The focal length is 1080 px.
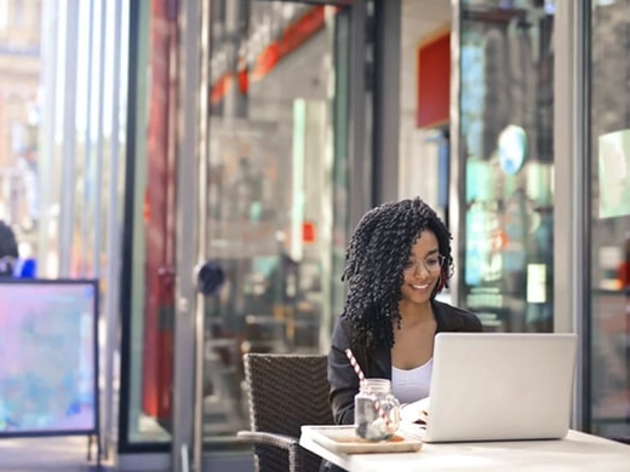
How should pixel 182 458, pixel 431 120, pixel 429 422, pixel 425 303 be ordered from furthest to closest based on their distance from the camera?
pixel 431 120 → pixel 182 458 → pixel 425 303 → pixel 429 422

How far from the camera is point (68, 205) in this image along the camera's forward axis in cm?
631

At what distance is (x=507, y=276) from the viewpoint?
4.49 metres

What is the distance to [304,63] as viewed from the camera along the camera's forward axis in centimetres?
603

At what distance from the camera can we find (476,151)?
472 cm

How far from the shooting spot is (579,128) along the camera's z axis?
13.1ft

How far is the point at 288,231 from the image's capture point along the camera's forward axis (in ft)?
19.5

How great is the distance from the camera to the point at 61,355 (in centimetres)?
544

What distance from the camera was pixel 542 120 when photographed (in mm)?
4296

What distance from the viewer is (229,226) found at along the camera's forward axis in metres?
5.70

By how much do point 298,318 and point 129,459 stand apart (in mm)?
1182

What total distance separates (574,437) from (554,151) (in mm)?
1641

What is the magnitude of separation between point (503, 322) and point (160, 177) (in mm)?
2092

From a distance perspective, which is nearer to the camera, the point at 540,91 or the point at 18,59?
the point at 540,91

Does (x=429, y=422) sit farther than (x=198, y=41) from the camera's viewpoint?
No

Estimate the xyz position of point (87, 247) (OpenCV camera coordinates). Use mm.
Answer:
(-1316, 67, 6255)

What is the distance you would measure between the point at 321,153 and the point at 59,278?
5.15 ft

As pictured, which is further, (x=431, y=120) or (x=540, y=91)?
(x=431, y=120)

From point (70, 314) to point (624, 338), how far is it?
111 inches

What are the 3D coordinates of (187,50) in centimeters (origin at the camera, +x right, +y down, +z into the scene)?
(-64, -93, 543)

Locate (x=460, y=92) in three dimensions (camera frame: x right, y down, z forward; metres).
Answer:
(0.65, -0.64, 4.79)

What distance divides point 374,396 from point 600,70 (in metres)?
2.05

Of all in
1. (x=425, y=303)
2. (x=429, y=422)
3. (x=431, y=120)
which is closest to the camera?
(x=429, y=422)
